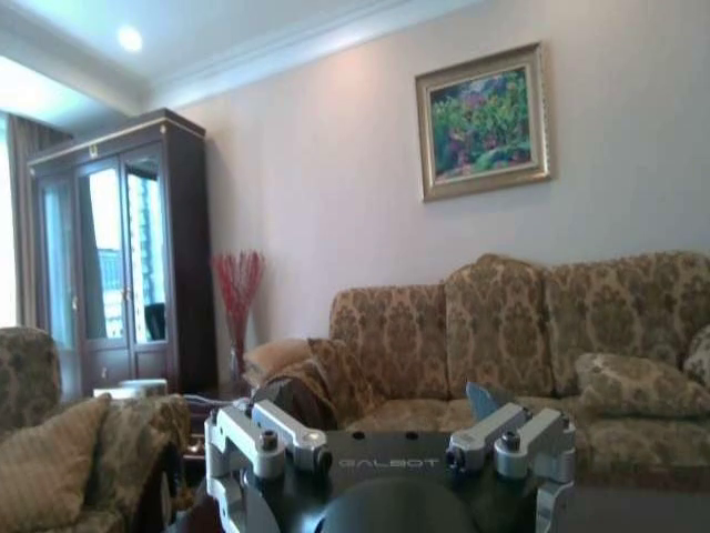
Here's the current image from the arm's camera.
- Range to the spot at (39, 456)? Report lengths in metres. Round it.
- Close to 1.3 metres.
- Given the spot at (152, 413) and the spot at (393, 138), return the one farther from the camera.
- The spot at (393, 138).
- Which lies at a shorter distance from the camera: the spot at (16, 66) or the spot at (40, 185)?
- The spot at (16, 66) is nearer the lens.
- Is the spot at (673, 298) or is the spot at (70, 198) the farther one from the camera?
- The spot at (70, 198) is more distant.
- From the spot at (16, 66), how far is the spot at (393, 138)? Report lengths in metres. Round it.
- Roughly 2.6 metres.
